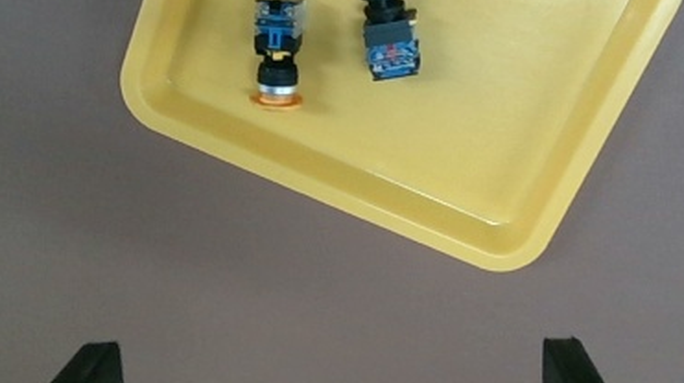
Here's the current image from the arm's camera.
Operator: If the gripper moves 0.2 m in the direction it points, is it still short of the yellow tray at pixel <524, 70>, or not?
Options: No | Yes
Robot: Yes
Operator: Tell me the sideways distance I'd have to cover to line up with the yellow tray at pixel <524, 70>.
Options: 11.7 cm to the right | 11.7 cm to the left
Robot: 11.7 cm to the right
